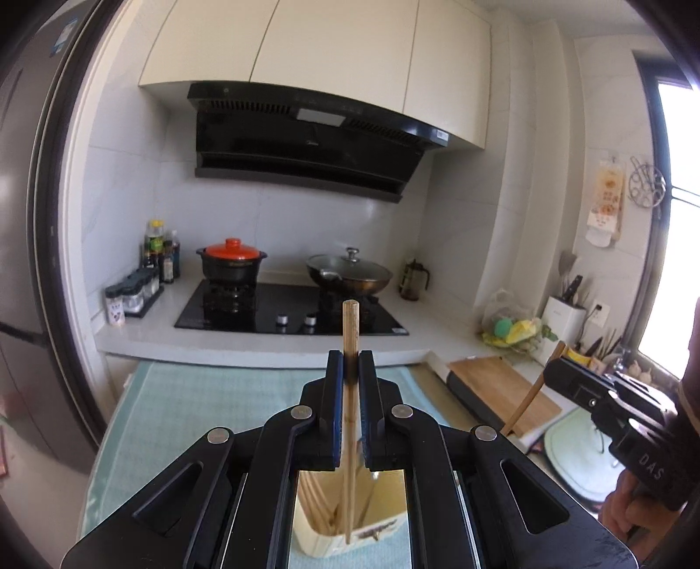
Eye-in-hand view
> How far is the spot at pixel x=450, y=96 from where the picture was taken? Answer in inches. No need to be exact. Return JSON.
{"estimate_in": 29}
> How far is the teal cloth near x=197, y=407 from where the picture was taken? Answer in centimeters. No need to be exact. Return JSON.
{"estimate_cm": 48}
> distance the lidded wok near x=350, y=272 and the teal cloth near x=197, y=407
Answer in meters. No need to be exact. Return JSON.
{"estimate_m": 0.62}
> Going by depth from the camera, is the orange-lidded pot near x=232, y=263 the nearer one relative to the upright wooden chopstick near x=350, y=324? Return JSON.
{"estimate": false}
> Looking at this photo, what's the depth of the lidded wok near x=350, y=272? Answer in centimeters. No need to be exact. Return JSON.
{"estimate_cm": 89}
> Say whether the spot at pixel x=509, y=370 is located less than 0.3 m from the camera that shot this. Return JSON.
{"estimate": false}
